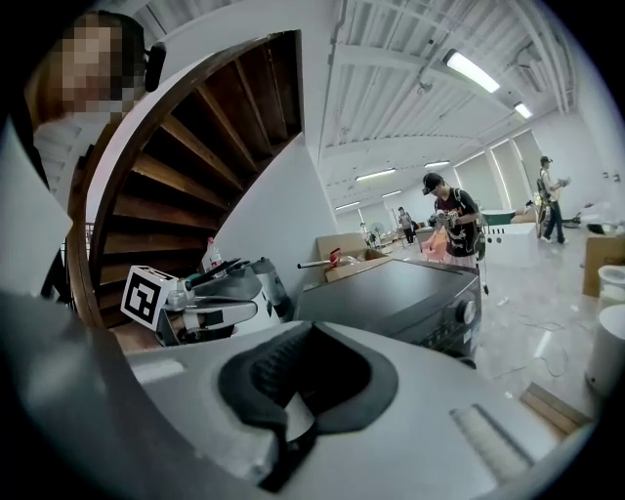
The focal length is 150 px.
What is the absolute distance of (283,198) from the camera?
5.652ft

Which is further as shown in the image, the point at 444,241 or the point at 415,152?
the point at 415,152

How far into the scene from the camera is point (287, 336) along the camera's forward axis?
0.09 meters

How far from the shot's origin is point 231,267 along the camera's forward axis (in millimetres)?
696

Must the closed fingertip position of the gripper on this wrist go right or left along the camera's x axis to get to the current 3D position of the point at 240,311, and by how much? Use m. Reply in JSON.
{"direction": "left", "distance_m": 0.096}

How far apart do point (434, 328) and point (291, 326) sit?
38.8 centimetres

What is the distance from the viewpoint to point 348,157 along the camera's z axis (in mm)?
2847

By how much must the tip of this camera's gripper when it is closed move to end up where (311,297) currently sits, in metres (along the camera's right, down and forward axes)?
(0.002, 0.183, 0.595)

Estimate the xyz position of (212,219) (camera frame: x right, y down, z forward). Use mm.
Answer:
(-1198, -363, 1558)

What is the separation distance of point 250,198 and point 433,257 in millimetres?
3757

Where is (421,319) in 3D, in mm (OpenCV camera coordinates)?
(258, 166, 281)

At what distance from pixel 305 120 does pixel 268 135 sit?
45.9 centimetres

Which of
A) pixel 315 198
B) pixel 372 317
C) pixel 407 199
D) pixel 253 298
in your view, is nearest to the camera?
pixel 372 317

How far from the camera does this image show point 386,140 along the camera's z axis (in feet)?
7.85

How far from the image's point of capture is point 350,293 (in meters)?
0.59

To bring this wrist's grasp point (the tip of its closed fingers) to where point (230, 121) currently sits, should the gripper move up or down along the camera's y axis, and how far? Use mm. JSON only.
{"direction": "up", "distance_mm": 1129}

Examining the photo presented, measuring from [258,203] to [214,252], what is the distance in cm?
111.1

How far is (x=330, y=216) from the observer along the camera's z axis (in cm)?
181.6

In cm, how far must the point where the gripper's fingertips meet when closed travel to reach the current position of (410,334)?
32.2

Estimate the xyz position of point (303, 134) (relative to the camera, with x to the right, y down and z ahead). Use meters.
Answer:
(-0.115, -1.513, 1.642)

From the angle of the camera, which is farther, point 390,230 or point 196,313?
point 390,230

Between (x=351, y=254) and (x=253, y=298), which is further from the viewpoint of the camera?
(x=351, y=254)

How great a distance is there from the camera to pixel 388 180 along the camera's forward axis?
168.37 inches

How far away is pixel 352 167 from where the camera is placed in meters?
3.38

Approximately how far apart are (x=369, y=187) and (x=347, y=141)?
103.70 inches

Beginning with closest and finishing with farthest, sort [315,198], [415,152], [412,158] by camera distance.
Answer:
1. [315,198]
2. [415,152]
3. [412,158]

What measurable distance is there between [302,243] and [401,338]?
5.161 ft
